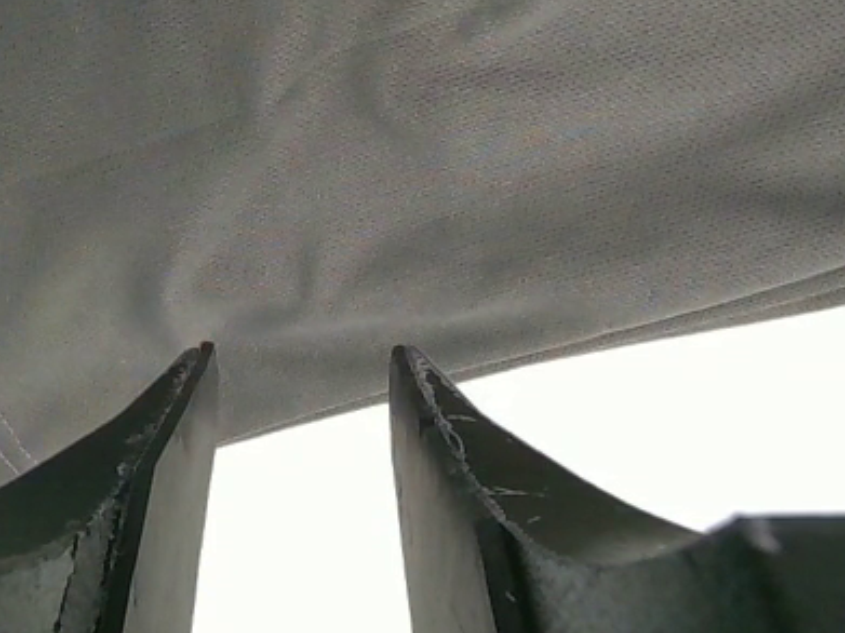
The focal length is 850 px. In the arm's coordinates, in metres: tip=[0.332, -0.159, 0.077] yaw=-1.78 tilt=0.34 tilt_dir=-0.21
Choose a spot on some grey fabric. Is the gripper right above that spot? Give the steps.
Grey fabric: at (498, 55)
Where the gripper would land: (301, 199)
Gap right in the image: about 0.045 m
Gap up in the image: about 0.035 m
Image right, in the arm's axes = (cos(yaw), sin(yaw)) = (cos(-1.78), sin(-1.78)) = (-0.208, -0.978)
Image up, in the arm's axes = (-sin(yaw), cos(yaw)) = (0.978, -0.208)
Move = gap right * image right + gap up * image up = 0.045 * (-0.208, -0.978) + 0.035 * (0.978, -0.208) = (0.025, -0.051) m
Target = tip + move = (0.332, -0.159) + (0.025, -0.051) = (0.357, -0.210) m
Distance to move = sqrt(0.025^2 + (-0.051)^2) = 0.057 m
Lined up (within 0.02 m)? 0.057 >= 0.02, so no
